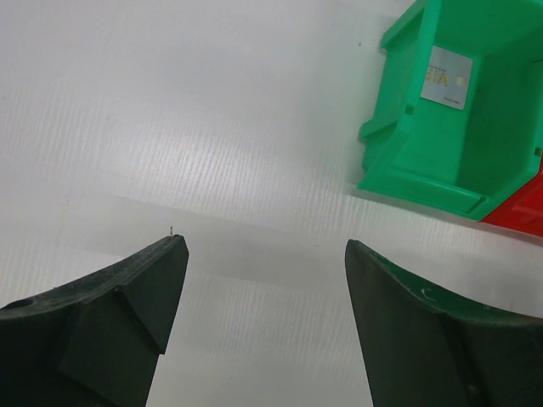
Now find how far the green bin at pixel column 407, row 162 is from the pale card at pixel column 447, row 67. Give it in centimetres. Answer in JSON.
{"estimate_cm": 10.5}
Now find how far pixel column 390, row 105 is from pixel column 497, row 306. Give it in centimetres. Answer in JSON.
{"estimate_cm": 23.3}
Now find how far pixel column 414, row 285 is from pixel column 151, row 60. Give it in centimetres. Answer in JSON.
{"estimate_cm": 28.2}
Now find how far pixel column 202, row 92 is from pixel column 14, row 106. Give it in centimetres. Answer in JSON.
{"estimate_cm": 15.0}
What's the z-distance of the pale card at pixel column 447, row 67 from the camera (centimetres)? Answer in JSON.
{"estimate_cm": 32.5}
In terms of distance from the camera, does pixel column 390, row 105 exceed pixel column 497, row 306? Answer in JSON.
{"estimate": false}
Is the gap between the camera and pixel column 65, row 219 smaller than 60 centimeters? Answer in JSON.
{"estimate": true}
